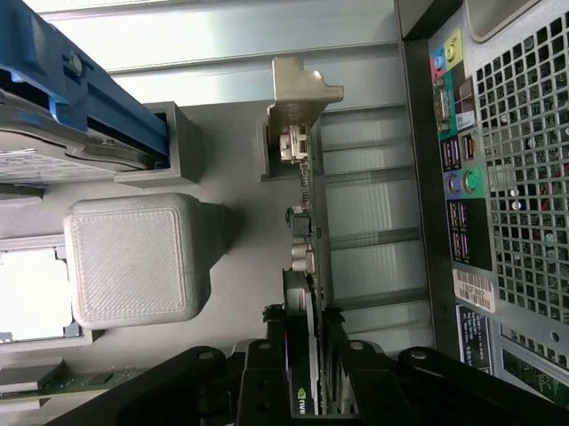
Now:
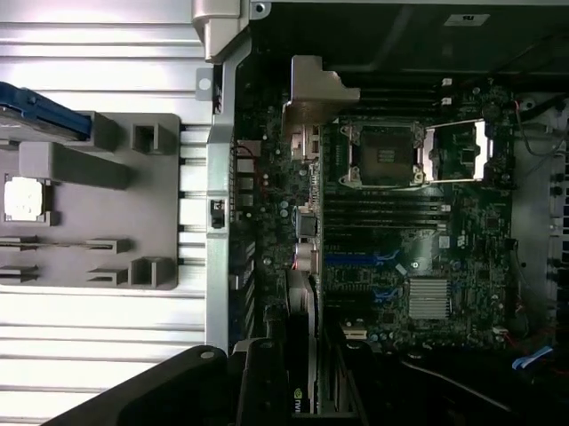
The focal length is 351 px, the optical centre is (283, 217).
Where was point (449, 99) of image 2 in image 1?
out of view
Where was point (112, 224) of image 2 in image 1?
[213, 318]
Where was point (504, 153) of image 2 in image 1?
out of view
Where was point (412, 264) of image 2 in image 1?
out of view
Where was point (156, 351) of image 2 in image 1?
out of view
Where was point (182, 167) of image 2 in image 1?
[330, 195]
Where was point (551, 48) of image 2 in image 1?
out of view
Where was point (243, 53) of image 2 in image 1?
out of view
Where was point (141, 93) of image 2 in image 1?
[235, 65]
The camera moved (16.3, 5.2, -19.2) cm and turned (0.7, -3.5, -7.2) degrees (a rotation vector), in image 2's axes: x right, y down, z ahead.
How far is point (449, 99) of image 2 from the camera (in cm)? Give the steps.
In image 1: out of view, so can't triangulate
Depth by eye ≈ 37.0 cm
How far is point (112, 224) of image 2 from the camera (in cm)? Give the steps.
In image 1: (213, 318)
Lens distortion: small
Without the rotation = (213, 318) rotated by (-0.7, 3.5, 7.2) degrees = (223, 313)
Shift in x = 223 - 112 = 111 px
Pixels from centre = 223 - 283 = -60 px
Depth = (focal length · move right - pixels from centre · move ahead) / shift = (351 · 16.3 - (-60) · (-19.2)) / 111 = (5721.3 - 1152) / 111 = 4569.3 / 111 = 41.2 cm
